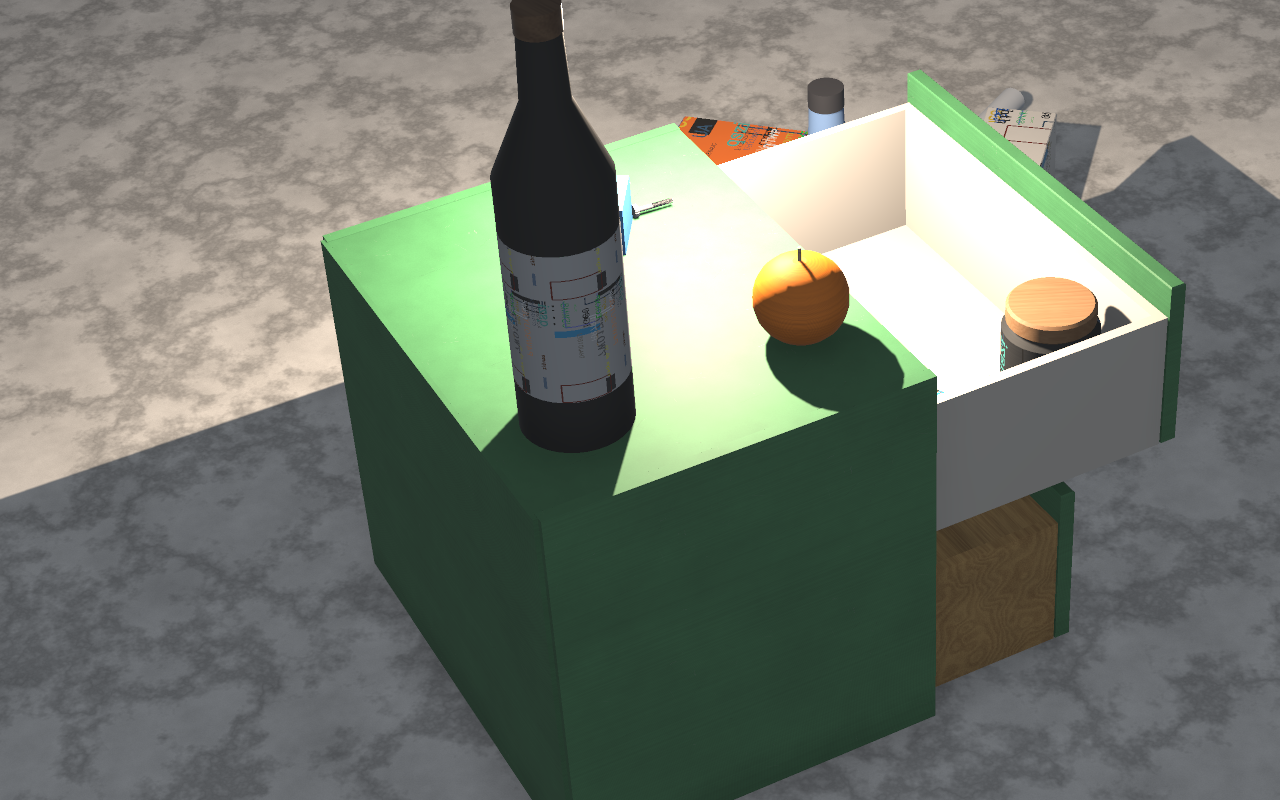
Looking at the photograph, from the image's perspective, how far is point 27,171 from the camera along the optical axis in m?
2.558

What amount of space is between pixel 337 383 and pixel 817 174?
0.483 metres

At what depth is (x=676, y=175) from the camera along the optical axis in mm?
1908

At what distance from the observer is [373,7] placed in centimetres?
277.8

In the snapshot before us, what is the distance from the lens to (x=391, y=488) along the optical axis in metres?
1.919

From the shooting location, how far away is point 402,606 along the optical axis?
201.1 cm

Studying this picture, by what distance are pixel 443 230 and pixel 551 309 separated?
0.990ft

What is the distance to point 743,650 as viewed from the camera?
5.737 ft

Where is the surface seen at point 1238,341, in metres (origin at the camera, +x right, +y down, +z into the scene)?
(0.507, -0.050, 2.210)

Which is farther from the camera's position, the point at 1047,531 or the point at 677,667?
the point at 1047,531

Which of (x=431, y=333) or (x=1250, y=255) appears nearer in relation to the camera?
(x=431, y=333)

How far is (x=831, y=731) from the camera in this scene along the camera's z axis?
1835mm

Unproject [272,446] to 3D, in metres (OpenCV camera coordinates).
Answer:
(-0.307, 0.039, 2.182)

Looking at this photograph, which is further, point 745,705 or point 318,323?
point 318,323

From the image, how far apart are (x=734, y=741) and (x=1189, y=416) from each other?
22.00 inches

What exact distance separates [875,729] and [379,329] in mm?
451

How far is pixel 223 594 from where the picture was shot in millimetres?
2036
